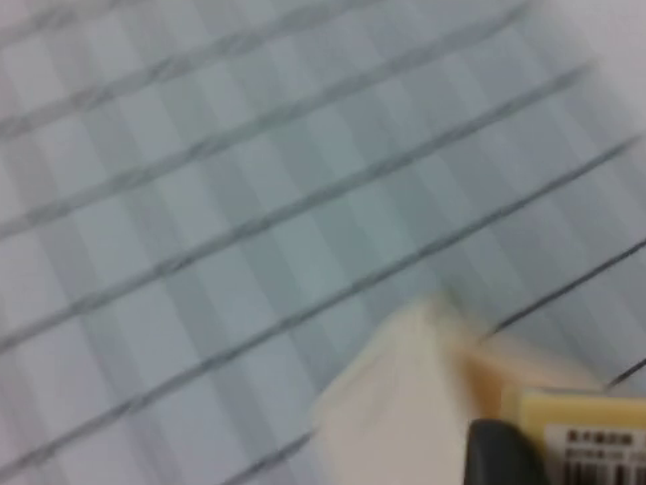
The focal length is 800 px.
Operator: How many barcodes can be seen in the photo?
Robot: There is one barcode visible.
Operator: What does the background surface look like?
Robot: Pale grey with dark diagonal lines
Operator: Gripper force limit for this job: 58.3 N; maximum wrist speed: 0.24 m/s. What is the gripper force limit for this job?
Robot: 58.3 N
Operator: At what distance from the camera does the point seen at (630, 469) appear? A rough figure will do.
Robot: 11 cm.
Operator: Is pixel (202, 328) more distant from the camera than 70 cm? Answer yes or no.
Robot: No.
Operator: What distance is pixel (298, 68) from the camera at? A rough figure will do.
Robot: 48 cm.
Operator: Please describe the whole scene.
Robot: A blurry, pale grey surface crossed by dark diagonal lines and softer grey bands fills most of the view. Near the bottom is a blurred cream-coloured object with an orange-brown side. In the lower right corner, a yellowish item with a printed label is partly in view beside something dark.
